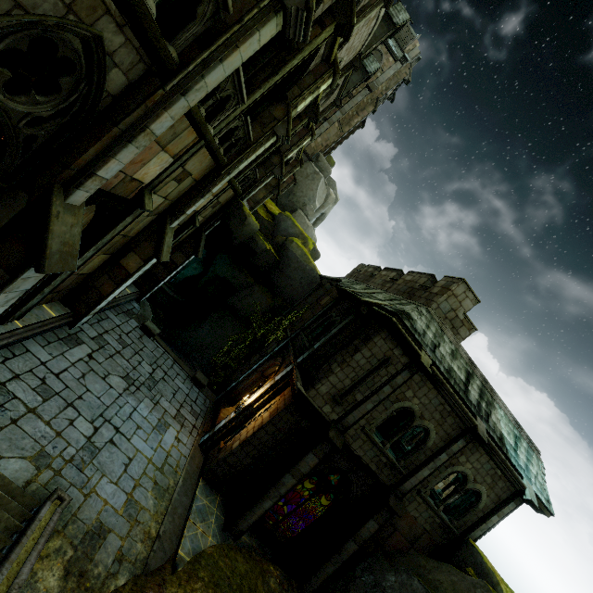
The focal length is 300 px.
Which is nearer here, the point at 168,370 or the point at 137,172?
the point at 137,172

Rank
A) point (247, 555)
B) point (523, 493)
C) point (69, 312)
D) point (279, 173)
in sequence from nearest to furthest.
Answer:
point (247, 555), point (69, 312), point (523, 493), point (279, 173)

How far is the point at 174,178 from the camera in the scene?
9.48 meters

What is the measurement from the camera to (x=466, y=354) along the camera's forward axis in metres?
12.8

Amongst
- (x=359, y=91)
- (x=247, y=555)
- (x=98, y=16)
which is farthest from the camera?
(x=359, y=91)

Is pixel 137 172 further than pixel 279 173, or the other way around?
pixel 279 173

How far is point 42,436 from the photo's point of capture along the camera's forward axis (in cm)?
805

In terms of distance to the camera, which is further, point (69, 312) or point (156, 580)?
point (69, 312)

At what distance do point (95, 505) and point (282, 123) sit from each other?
13.4m

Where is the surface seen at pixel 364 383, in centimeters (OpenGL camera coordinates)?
(258, -328, -1121)

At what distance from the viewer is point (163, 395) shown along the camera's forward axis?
1357 centimetres

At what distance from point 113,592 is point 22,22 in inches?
423

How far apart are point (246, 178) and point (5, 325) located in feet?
38.3

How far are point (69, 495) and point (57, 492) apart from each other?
40cm

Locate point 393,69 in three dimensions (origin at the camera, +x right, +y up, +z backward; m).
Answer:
(10.16, 23.77, -31.11)

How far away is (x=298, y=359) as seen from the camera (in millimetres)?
13320

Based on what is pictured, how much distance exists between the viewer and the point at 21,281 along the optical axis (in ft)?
19.0

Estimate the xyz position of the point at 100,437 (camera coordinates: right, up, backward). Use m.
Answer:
(-6.26, -4.52, -9.48)

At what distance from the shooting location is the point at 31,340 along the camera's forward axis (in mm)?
9844

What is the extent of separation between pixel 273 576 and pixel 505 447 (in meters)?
10.4

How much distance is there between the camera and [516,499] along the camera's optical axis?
12.3 meters

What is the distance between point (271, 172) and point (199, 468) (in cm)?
1527

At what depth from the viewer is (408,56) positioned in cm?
3111
